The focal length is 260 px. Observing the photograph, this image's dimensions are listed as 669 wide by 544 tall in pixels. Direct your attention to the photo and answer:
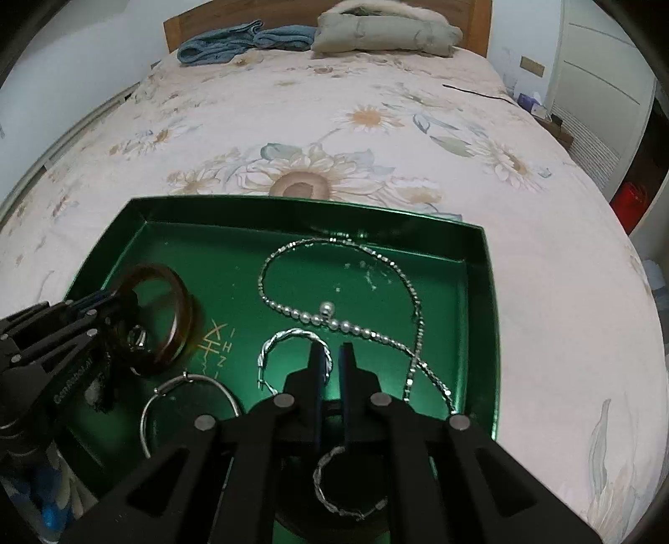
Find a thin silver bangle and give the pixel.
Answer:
(188, 378)

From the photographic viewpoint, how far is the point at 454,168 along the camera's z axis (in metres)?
0.23

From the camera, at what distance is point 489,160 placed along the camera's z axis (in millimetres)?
247

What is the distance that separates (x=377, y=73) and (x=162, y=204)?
2.060 feet

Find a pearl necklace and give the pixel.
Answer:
[335,322]

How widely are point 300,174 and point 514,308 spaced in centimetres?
20.2

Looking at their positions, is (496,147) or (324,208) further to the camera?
(496,147)

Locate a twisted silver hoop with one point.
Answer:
(289, 335)

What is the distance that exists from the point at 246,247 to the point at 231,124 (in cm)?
27.7

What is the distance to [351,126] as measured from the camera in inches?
11.04

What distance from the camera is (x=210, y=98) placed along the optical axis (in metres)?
0.46

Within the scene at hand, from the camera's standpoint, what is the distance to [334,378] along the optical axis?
0.419 ft

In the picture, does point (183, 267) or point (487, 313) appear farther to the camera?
point (183, 267)

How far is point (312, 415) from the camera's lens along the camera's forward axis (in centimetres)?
6.9

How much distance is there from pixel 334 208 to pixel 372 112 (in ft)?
0.85

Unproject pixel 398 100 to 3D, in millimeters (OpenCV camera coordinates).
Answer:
(116, -312, 352)

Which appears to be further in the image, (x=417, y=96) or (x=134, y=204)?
(x=417, y=96)

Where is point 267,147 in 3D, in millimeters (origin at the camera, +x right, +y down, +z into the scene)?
(-72, -151, 256)

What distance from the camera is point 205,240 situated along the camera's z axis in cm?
18.3

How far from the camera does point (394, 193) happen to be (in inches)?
7.79
